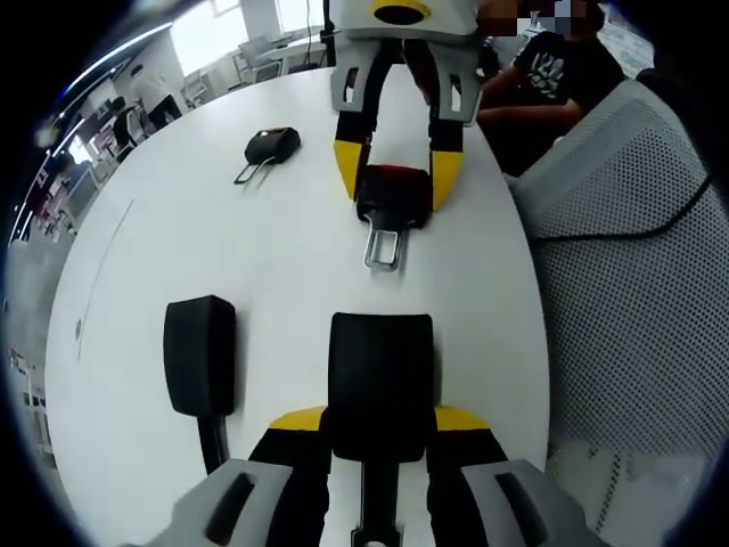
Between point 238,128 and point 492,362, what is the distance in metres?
0.431

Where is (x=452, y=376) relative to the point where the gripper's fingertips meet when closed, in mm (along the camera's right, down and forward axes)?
(41, -9, 13)

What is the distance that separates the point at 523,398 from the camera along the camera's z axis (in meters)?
0.119

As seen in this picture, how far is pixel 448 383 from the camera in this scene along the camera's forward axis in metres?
0.127

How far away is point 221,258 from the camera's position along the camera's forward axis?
16.7 centimetres

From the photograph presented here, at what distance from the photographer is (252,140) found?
20.0 cm

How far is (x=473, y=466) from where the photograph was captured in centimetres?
5.3

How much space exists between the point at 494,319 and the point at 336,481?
0.138 metres

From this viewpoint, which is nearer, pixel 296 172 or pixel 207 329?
pixel 207 329

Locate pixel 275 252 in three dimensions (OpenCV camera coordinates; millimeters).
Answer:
(-74, -28, 166)

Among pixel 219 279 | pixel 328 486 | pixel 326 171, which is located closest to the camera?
pixel 328 486

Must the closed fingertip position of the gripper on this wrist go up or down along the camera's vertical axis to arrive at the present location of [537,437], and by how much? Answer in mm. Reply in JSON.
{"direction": "down", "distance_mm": 35}

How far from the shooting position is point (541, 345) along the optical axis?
131mm

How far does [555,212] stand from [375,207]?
15.3cm

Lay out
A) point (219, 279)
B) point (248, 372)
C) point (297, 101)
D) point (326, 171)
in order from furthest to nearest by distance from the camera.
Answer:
1. point (297, 101)
2. point (326, 171)
3. point (219, 279)
4. point (248, 372)

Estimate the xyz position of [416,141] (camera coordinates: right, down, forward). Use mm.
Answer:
(42, -154, 215)

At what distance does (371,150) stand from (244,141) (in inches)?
7.28

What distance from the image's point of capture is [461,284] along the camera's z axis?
0.150 meters

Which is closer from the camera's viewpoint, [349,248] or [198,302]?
[198,302]

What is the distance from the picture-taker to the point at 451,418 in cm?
8.5

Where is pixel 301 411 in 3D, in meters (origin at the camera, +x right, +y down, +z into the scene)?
(-0.033, 0.054, 0.094)

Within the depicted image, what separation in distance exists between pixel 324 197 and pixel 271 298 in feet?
0.301

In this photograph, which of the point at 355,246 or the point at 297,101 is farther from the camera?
the point at 297,101

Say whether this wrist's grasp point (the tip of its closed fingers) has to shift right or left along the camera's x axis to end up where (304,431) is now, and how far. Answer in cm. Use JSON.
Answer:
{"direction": "left", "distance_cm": 3.1}

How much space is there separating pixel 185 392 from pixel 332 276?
0.125 m

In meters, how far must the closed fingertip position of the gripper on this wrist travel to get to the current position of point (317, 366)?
0.044

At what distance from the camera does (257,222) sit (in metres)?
0.179
